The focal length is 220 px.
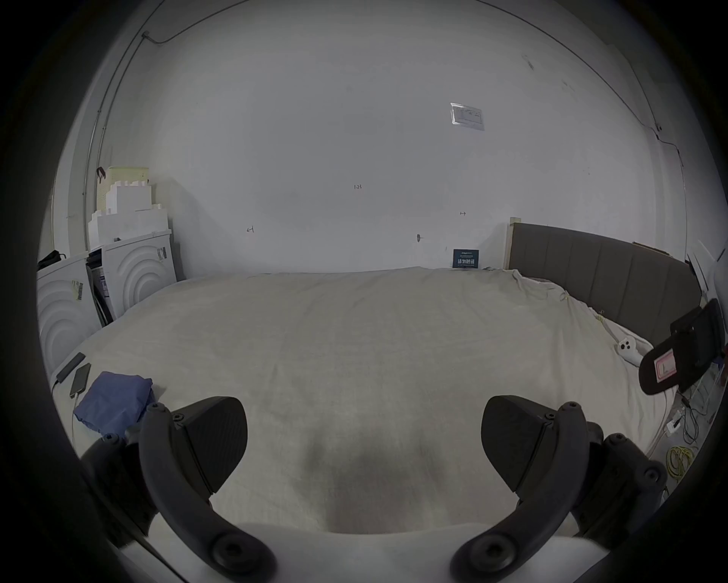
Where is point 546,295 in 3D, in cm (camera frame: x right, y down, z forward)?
(74.3, 1.4, 67.4)

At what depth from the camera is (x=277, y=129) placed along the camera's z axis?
3.079 ft

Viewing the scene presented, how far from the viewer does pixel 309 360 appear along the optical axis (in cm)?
42.3

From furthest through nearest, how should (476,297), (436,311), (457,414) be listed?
(476,297) > (436,311) > (457,414)

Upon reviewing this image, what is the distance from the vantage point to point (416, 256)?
3.961ft

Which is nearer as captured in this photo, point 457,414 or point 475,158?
point 457,414

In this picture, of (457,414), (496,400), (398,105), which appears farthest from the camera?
(398,105)

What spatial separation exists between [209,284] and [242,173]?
2.203ft

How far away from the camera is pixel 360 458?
228mm

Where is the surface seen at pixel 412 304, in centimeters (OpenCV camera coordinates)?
(15.5, 3.9, 68.7)

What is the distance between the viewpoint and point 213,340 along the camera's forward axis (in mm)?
463

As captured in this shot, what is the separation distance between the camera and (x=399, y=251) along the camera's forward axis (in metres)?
1.195

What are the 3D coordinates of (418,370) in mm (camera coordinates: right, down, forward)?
(105, 152, 392)

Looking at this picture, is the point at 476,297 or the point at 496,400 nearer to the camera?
the point at 496,400

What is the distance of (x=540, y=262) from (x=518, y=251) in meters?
0.197

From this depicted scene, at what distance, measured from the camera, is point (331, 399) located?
0.326 metres

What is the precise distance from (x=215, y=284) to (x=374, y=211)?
3.030 feet

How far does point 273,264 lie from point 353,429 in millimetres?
1125

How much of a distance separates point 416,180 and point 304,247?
734 millimetres

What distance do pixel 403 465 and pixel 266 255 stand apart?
123.8 centimetres

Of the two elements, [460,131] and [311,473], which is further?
[460,131]

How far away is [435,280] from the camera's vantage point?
939 mm

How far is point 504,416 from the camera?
0.065 meters
